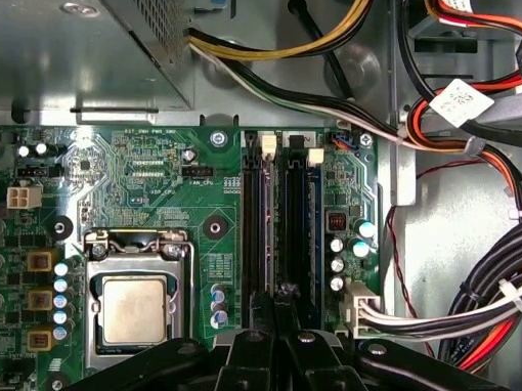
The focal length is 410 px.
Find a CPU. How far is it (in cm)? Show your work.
Location: (133, 308)
Edge pixels: (133, 276), (133, 344)
Apparent size = 344 - 276 = 68 px
Actual size: about 3.2 cm
Depth = focal length * actual size / apparent size = 410 * 3.2 / 68 = 19.3 cm
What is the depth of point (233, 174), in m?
0.200
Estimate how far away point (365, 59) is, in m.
0.215
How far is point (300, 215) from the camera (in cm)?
18.7
